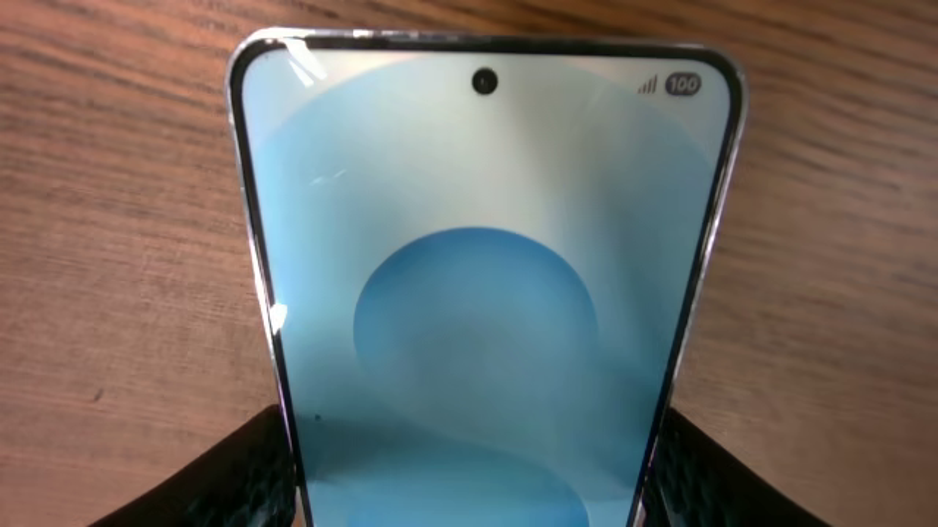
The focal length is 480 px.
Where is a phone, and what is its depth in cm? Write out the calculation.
Location: (477, 220)
Edges: (255, 277), (701, 277)
Span in pixels = 701 − 255 = 446 px
Real span ≈ 7.4 cm
Distance = focal length × real span ÷ span in pixels = 480 × 7.4 ÷ 446 = 8.0 cm
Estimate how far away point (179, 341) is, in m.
0.095
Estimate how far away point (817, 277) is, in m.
0.087
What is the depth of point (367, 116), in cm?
6.8
